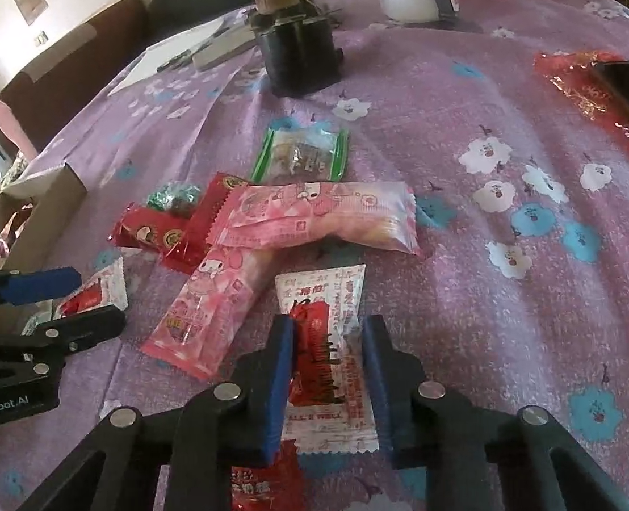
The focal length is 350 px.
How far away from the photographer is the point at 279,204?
0.151 m

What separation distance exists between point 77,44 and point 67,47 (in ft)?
0.179

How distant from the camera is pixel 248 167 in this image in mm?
214

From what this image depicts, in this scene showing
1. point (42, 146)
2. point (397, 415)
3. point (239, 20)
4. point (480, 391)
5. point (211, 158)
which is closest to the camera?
point (397, 415)

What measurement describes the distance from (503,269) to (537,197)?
43 millimetres

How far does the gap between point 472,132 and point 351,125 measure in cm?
7.5

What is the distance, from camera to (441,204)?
0.497 feet

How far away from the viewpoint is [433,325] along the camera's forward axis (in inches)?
4.84

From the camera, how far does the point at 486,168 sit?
0.500 feet

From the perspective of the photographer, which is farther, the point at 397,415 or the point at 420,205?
the point at 420,205

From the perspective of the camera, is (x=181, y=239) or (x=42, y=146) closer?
(x=181, y=239)

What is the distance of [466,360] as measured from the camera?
0.365 feet

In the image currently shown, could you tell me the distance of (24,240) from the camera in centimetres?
21.4

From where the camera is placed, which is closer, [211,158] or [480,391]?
[480,391]

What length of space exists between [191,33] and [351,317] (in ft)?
2.051

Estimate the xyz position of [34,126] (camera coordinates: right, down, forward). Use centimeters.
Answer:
(-111.5, -48.1, 97.6)

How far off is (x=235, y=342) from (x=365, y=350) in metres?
0.064

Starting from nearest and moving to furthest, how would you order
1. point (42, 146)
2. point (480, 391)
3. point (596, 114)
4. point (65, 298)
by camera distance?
point (480, 391) < point (596, 114) < point (65, 298) < point (42, 146)

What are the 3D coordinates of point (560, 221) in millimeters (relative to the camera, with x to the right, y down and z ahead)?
(107, -13, 125)

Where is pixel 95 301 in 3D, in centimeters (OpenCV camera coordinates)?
(-13.1, 2.9, 17.9)

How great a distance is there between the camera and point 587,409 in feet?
0.276

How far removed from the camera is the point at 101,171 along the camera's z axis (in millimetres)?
291

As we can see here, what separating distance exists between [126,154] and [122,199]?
74mm
